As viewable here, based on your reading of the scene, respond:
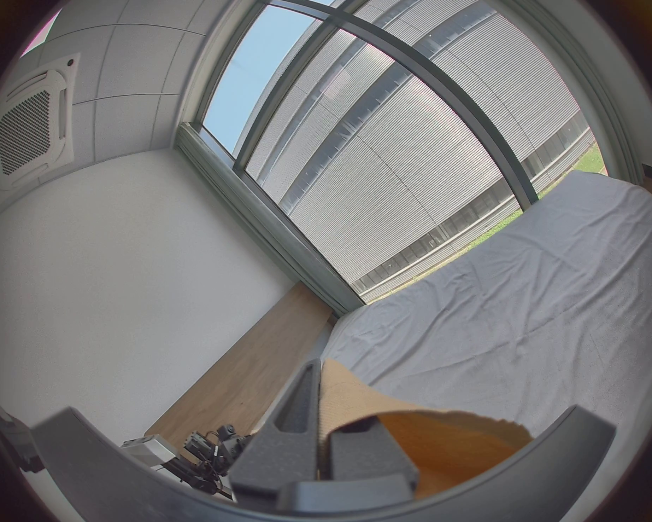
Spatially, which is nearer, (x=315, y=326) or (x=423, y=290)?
(x=423, y=290)

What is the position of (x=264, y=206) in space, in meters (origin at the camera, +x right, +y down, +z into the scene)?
(-0.492, -0.437, 1.387)

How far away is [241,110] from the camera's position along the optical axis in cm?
128.4

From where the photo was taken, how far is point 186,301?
95.0 centimetres

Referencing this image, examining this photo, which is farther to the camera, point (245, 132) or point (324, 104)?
point (245, 132)

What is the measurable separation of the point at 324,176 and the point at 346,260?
64.3cm

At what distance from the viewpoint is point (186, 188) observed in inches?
53.40

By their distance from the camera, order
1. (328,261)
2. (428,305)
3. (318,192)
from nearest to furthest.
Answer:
(428,305) < (318,192) < (328,261)

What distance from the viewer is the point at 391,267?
127.4 cm

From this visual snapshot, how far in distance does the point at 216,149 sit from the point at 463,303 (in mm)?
2231

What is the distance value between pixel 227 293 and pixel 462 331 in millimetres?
1330

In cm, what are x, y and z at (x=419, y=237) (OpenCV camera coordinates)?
(60.8, -15.6, 111.2)

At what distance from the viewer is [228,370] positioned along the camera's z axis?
2.768 feet

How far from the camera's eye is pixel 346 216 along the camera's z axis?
1282 mm

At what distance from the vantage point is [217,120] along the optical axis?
1.431m

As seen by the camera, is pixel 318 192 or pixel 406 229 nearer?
pixel 406 229

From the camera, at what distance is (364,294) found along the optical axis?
1.458m

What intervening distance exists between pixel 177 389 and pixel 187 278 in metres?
0.688

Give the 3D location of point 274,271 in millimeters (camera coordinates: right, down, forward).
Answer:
(-444, 85, 1541)

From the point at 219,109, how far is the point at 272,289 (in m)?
1.884

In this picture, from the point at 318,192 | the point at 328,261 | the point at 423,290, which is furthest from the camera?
the point at 328,261

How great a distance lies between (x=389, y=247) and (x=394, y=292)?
0.336m

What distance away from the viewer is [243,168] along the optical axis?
149.8cm
